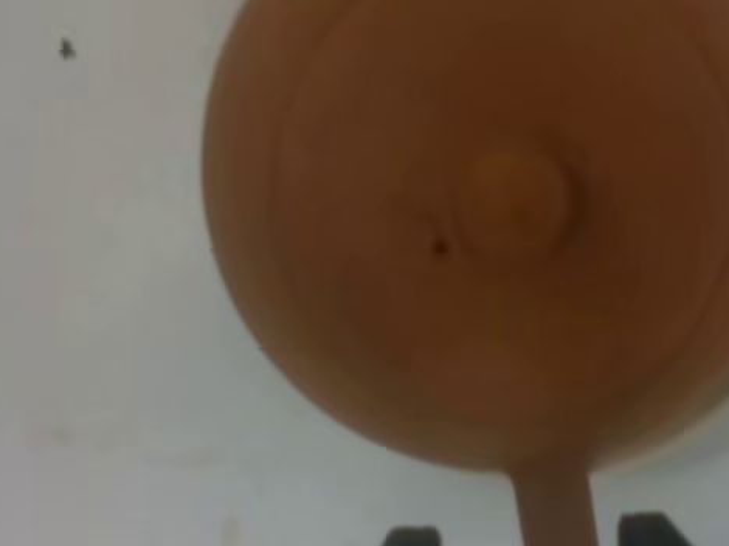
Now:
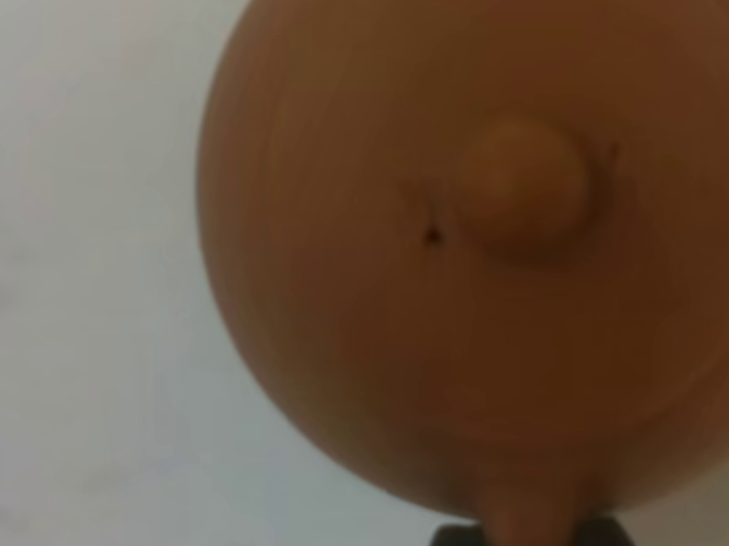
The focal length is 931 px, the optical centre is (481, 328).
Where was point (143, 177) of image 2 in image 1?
out of view
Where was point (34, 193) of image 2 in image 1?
out of view
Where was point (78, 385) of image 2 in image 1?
out of view
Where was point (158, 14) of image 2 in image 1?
out of view
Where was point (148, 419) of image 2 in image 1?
out of view
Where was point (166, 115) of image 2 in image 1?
out of view
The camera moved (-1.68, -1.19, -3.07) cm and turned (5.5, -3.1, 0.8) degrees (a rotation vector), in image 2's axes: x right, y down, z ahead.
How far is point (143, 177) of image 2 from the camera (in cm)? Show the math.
In image 1: out of view, so can't triangulate
Estimated depth ≈ 21.9 cm
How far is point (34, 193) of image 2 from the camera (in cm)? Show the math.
In image 1: out of view, so can't triangulate
Estimated depth ≈ 22.0 cm
